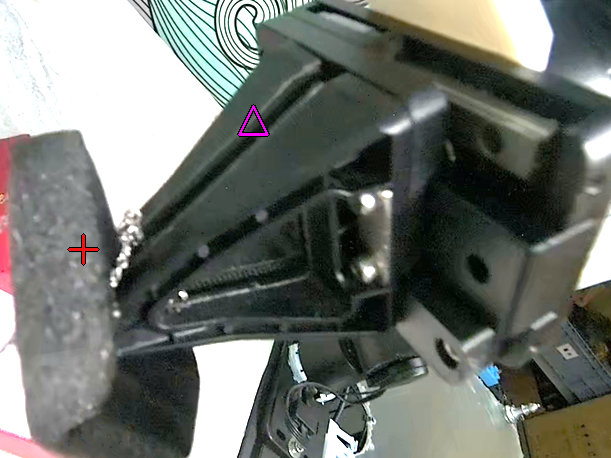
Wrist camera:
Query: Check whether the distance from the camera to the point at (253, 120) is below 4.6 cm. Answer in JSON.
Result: {"estimate": false}
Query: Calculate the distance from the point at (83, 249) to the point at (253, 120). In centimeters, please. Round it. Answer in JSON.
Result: {"estimate_cm": 5}
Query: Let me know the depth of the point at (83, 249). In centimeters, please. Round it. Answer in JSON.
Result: {"estimate_cm": 8}
